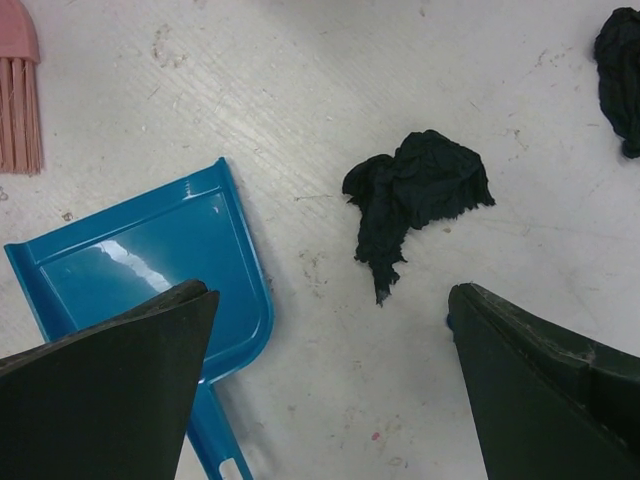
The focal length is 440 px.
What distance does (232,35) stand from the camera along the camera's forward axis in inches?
10.01

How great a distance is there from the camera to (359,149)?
257mm

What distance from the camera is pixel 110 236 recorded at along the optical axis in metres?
0.251

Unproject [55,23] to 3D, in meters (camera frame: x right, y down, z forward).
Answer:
(-0.150, -0.123, 0.251)

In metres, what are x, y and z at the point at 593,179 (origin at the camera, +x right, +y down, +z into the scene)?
(0.171, -0.038, 0.262)

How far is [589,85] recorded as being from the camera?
26.2 cm

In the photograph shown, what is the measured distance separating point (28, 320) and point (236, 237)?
0.415 ft

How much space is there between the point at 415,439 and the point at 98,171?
244 millimetres

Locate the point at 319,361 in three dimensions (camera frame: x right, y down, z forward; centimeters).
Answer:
(0.0, 7.2, 25.7)

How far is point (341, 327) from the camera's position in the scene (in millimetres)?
257

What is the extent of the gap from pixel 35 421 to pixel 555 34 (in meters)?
0.312

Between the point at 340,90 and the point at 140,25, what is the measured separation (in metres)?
0.121

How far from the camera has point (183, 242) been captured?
25.3 centimetres

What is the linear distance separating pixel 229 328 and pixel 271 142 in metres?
0.111

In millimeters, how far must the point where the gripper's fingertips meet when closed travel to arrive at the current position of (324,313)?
111

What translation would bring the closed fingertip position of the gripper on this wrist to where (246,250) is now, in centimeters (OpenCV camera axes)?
(-4.6, -1.2, 10.4)

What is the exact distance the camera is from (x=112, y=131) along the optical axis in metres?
0.252

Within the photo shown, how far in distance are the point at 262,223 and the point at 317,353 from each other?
0.273 feet

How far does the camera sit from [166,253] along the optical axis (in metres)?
0.253

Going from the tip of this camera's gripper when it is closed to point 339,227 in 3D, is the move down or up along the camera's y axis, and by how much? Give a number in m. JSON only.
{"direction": "up", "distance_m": 0.025}

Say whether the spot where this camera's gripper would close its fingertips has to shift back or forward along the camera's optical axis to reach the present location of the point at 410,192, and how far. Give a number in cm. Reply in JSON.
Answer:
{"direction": "forward", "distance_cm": 7.9}

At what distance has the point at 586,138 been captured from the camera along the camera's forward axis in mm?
262
